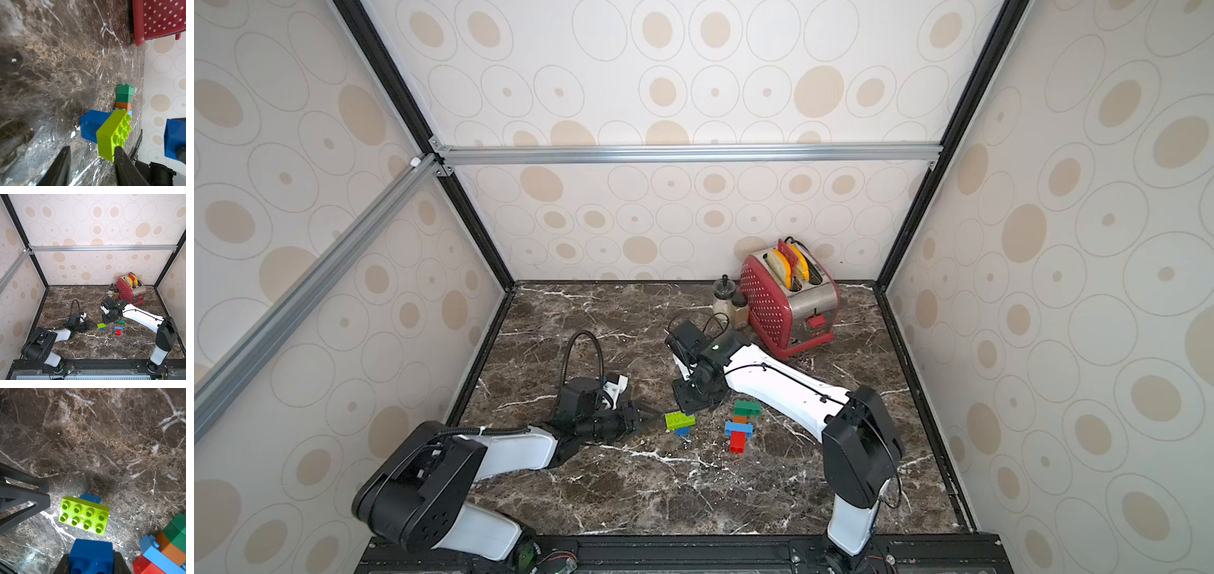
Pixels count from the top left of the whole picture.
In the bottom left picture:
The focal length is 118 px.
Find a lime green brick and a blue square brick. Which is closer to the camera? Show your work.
Lime green brick: pixel (84, 515), depth ≈ 15.1 cm
Blue square brick: pixel (92, 569), depth ≈ 8.1 cm
Depths: 8.1 < 15.1
Answer: blue square brick
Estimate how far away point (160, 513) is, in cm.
18.9
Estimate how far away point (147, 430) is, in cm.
17.3
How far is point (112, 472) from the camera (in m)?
0.192
